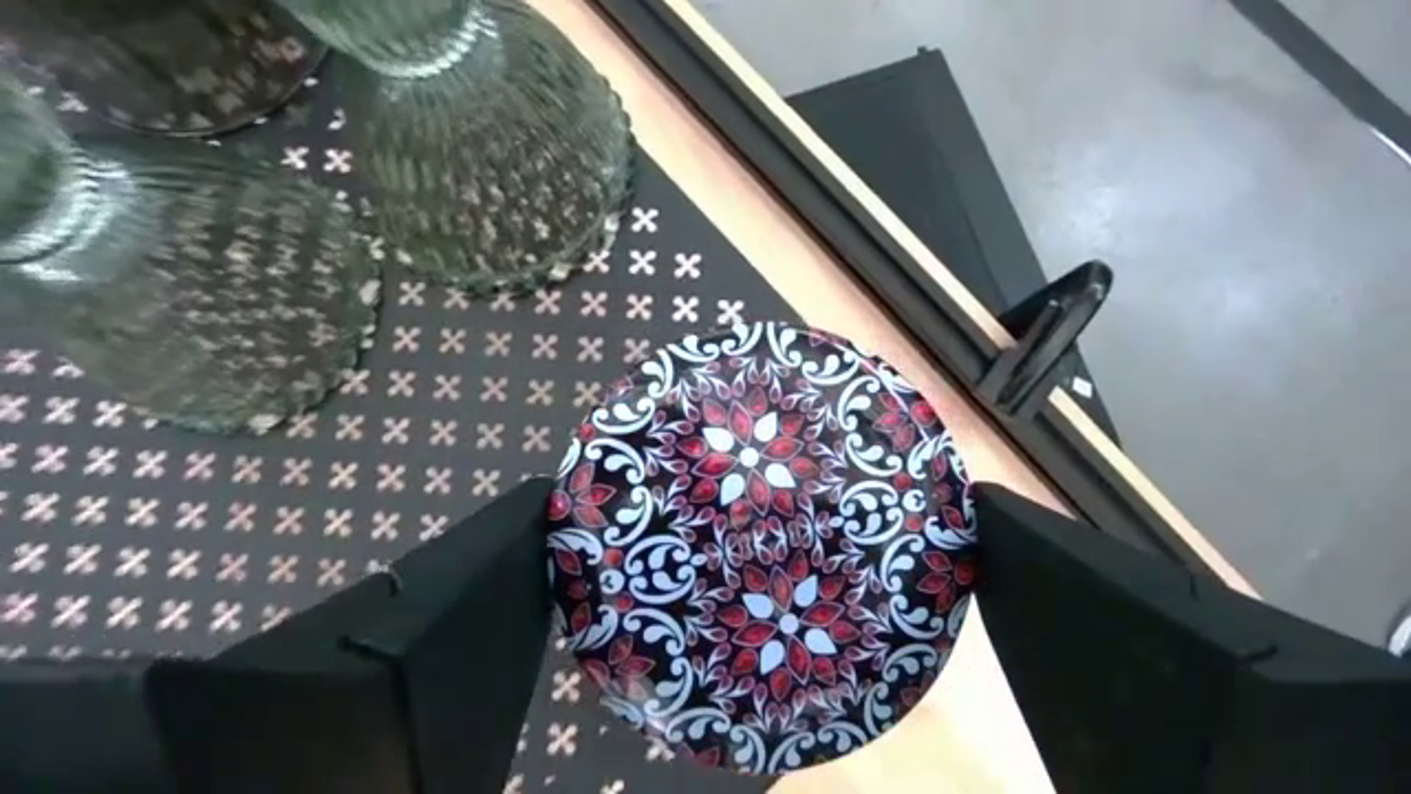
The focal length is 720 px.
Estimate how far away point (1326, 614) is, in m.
1.11
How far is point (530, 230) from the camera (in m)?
0.16
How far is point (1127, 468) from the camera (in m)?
0.30
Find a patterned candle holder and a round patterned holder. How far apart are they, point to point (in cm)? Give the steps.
Patterned candle holder: at (492, 135), depth ≈ 13.6 cm
Round patterned holder: at (761, 517), depth ≈ 9.6 cm
Offset in the image plane ≈ 8.1 cm
Depth offset = 13.6 − 9.6 = 4.0 cm
Total distance = √(offset in the image plane² + depth offset²) = √(8.1² + 4.0²) = 9.0 cm
